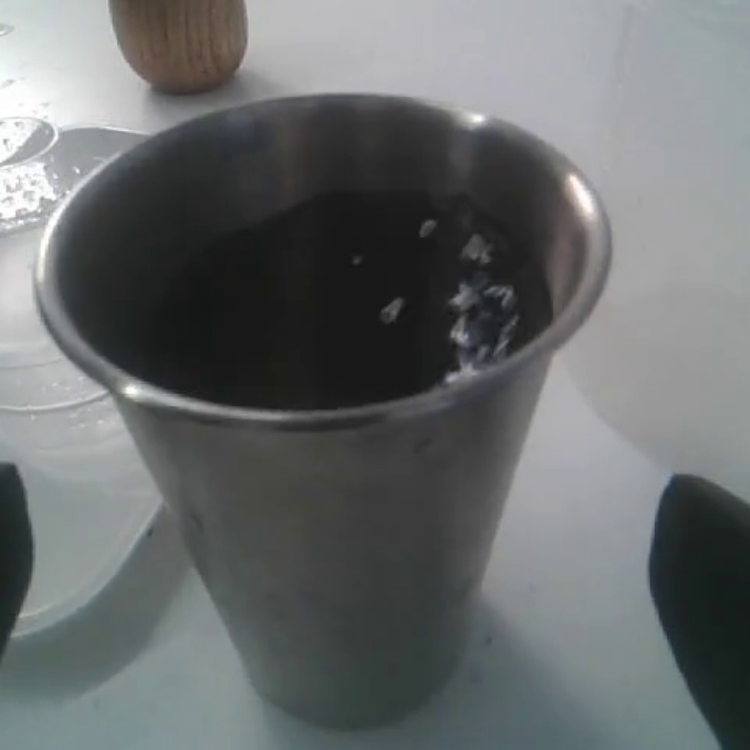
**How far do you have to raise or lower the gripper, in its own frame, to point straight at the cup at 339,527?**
Up 0.9cm.

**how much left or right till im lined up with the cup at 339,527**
Left 0.1cm.

